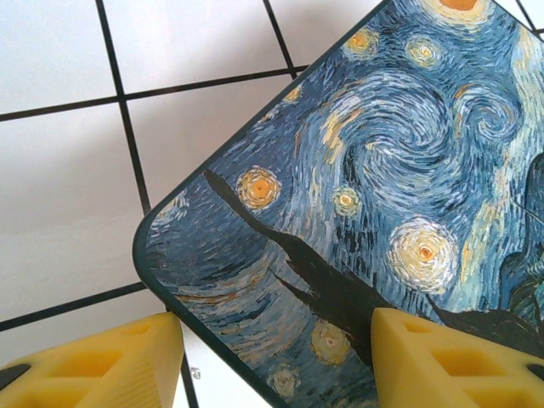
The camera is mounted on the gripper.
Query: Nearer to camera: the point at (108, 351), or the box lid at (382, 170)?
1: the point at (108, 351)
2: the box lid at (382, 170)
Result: 1
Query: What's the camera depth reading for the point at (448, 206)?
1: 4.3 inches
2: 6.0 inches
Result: 1
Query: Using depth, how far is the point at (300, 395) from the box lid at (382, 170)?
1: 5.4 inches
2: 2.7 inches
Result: 2
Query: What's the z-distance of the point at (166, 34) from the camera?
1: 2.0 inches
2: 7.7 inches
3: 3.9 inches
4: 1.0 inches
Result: 2
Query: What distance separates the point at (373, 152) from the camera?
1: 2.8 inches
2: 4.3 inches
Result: 2
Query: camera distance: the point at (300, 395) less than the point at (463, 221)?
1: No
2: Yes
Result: 2
